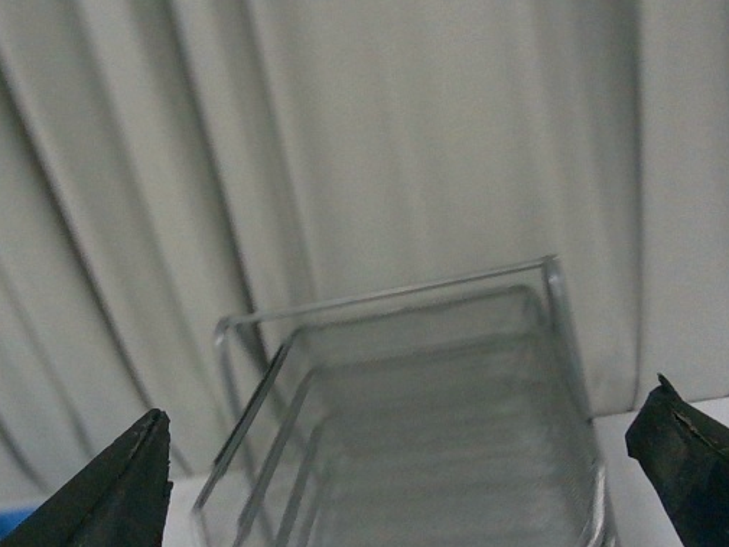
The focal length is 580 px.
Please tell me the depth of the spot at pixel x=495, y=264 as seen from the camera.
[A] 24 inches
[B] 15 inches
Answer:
A
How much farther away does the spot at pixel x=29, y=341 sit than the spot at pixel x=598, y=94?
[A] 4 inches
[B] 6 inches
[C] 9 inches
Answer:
B
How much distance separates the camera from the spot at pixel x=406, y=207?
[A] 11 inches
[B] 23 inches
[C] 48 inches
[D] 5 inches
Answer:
B
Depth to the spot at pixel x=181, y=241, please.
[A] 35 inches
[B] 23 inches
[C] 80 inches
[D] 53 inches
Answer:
B
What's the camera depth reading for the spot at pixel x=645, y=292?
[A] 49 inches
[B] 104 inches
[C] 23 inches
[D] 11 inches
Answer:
C
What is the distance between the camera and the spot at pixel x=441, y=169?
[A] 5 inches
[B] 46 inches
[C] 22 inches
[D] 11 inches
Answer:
C
